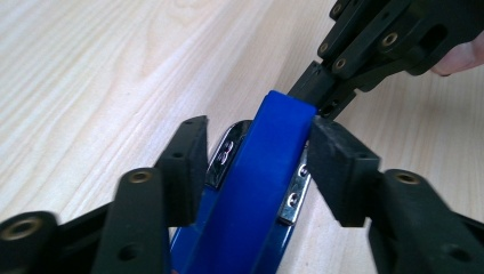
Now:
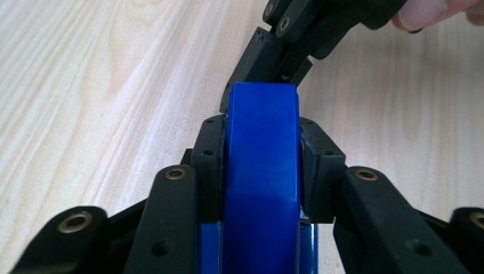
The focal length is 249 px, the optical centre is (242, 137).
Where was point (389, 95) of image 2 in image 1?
[379, 131]
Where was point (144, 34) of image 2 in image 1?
[179, 32]
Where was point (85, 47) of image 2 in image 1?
[125, 31]
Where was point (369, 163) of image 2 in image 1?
hidden
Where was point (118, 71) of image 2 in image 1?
[150, 59]
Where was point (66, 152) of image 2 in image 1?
[91, 119]
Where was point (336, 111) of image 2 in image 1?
hidden
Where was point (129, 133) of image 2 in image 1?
[150, 114]
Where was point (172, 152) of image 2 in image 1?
hidden
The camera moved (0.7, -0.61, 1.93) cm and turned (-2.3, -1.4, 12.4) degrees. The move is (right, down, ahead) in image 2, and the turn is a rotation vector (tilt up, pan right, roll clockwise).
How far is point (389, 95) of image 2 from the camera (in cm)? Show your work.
Match in image 1: (379, 131)
Lens distortion: small
With the camera's turn undone = (379, 131) rotated by (2.3, 1.4, -12.4) degrees = (382, 90)
Disparity in x = 382 - 389 = -7 px, too small to triangulate
Depth ~ 14.6 cm
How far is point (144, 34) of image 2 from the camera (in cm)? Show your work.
Match in image 1: (179, 32)
Lens distortion: small
With the camera's turn undone = (179, 32) rotated by (2.3, 1.4, -12.4) degrees = (162, 36)
Disparity in x = 162 - 144 = 18 px
Pixels from centre = 162 - 242 = -80 px
Depth = (focal length * move right - pixels from centre * move ahead) / disparity = (249 * 0.7 - (-80) * 1.93) / 18 = (174.3 - (-154.4)) / 18 = 328.7 / 18 = 18.3 cm
